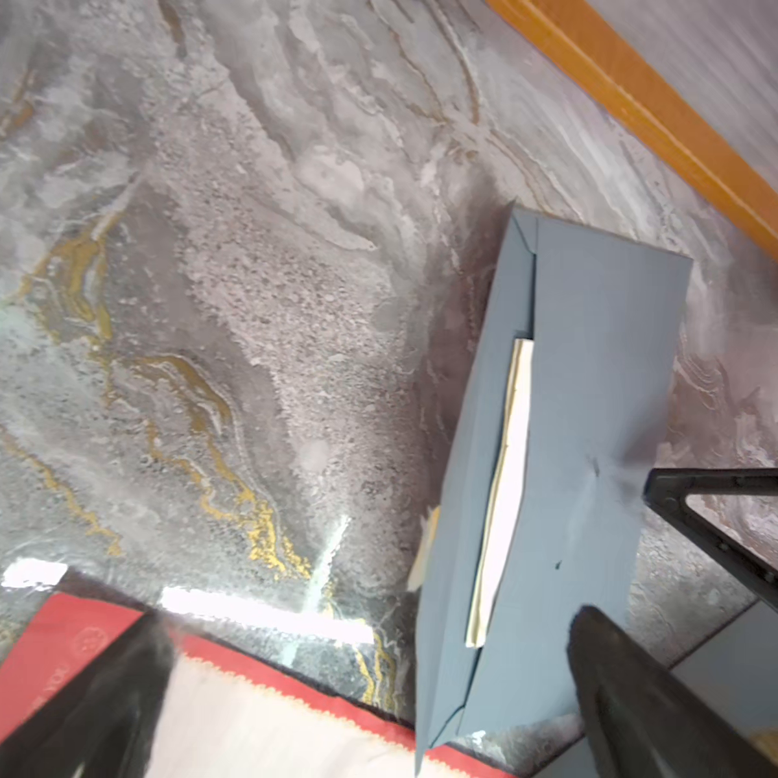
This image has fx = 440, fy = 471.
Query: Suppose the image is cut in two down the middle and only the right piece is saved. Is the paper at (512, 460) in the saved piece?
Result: yes
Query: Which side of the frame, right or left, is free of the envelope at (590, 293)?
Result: left
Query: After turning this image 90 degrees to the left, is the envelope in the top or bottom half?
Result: top
